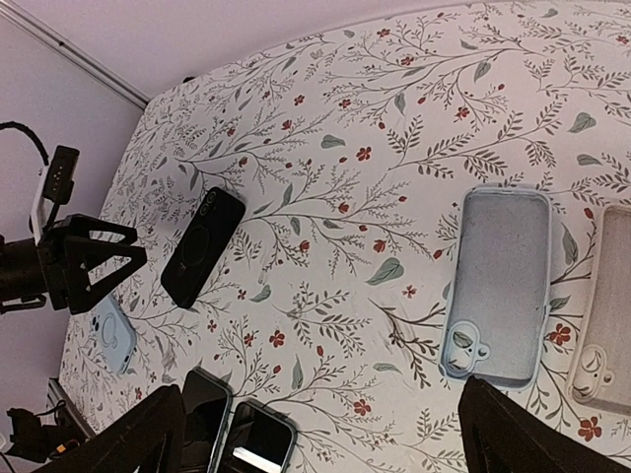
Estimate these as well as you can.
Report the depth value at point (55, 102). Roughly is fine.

It's roughly 57 cm from the lens.

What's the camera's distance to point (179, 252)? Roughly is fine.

The depth is 41 cm.

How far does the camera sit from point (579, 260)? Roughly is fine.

20 cm from the camera.

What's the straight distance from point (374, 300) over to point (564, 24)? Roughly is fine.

Estimated: 37 cm.

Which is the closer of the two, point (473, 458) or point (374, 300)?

It's point (473, 458).

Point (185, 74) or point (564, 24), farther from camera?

That's point (185, 74).

